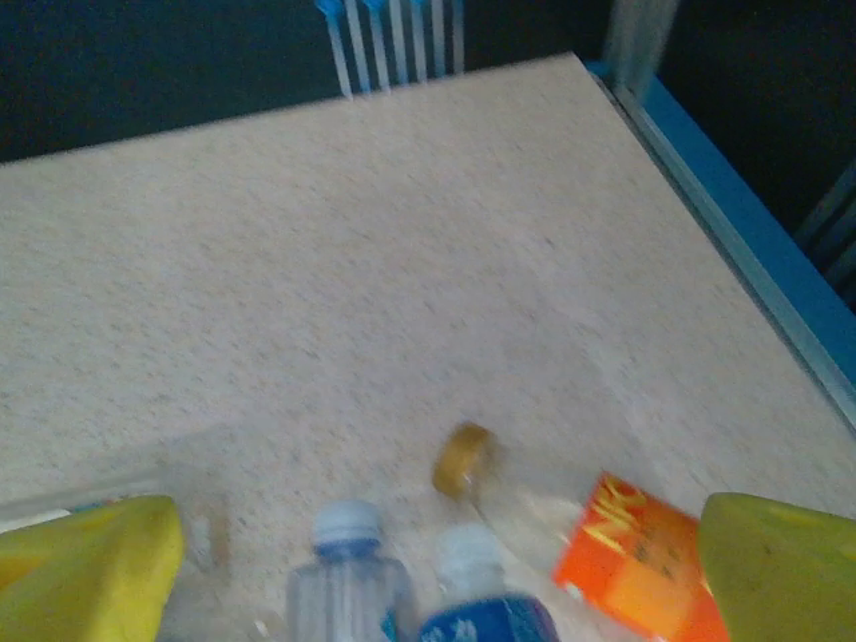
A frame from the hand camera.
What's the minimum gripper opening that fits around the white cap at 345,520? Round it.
~2 cm
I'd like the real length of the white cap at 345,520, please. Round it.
~3 cm
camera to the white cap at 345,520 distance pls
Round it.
~25 cm
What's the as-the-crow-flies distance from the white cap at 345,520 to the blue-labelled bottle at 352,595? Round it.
~3 cm
